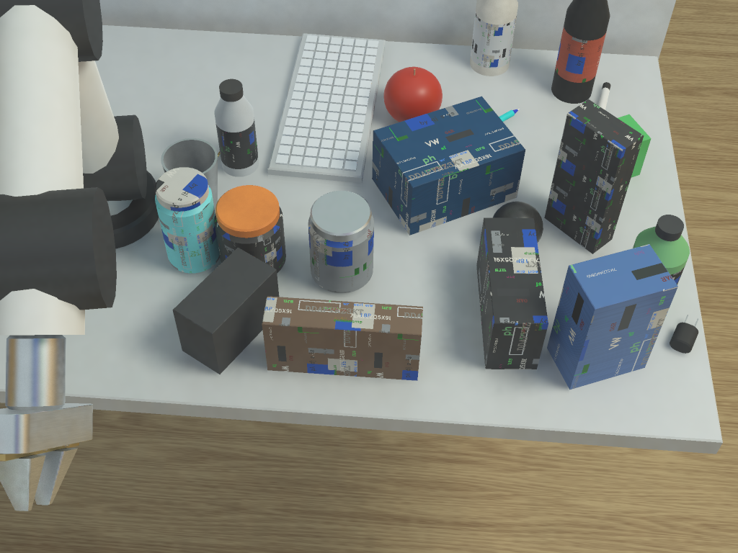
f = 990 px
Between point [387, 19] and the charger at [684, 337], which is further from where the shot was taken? point [387, 19]
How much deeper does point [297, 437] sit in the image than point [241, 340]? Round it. 37 in
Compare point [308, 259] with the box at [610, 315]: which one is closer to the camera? the box at [610, 315]
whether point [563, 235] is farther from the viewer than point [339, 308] yes
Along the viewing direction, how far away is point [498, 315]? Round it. 43 in
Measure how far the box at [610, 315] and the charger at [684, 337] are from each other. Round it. 7 in
